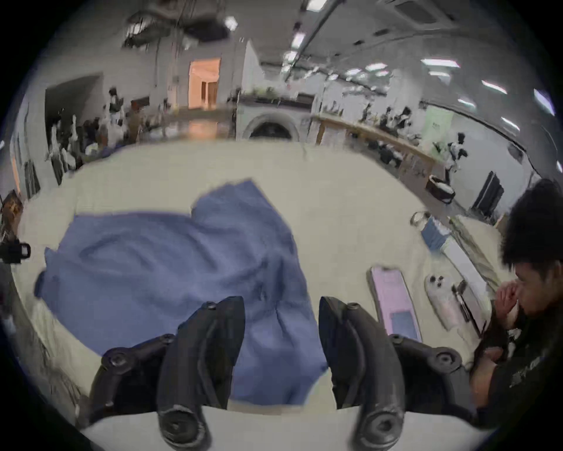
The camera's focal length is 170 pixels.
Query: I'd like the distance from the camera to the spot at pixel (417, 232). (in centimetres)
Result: Approximately 40.1 centimetres
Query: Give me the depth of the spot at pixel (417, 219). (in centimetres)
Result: Approximately 44.3 centimetres
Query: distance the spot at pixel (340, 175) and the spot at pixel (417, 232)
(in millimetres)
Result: Approximately 342 millimetres
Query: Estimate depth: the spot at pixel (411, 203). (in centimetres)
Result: Approximately 54.6 centimetres
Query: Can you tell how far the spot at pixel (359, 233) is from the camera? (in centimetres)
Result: Approximately 35.8 centimetres
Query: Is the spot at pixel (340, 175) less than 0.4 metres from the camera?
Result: No
